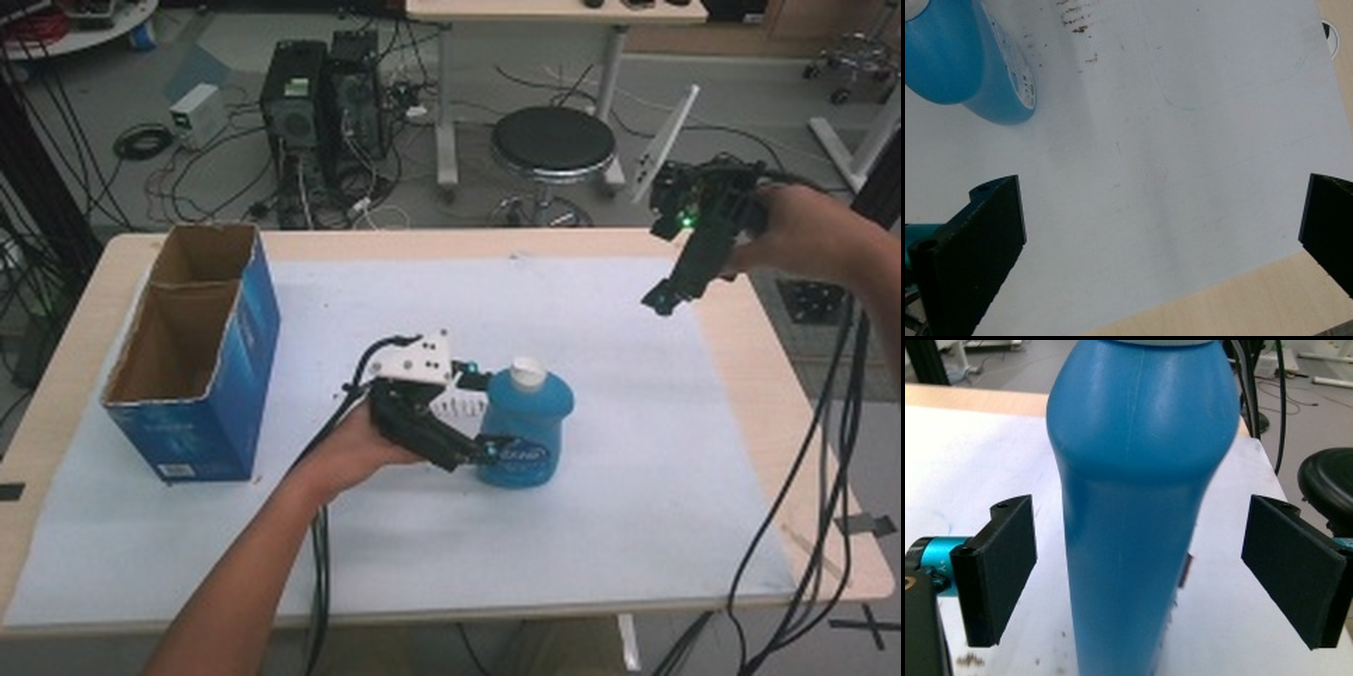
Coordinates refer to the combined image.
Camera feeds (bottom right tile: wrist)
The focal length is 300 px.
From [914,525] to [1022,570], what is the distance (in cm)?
22.0

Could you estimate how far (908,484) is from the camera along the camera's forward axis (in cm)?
28.8

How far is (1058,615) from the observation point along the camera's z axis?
203mm

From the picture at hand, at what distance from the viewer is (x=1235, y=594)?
0.746 feet

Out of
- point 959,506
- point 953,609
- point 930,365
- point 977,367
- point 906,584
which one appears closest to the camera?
point 906,584

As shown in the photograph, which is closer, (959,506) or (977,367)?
(959,506)

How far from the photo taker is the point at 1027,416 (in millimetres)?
439

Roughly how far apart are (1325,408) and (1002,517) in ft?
9.24

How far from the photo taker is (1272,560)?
9.2cm

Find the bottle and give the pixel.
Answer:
(1139, 493)

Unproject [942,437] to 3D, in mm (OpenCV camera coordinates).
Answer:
(-228, -86, 357)

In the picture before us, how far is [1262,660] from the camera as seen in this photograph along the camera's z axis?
19.3 cm

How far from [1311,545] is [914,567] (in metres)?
0.10

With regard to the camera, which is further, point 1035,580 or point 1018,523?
point 1035,580

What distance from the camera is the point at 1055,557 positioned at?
23.8 cm

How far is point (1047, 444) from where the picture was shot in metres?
0.36

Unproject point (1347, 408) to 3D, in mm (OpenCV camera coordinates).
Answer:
(1652, -756, 2365)

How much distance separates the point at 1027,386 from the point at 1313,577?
238.1 cm
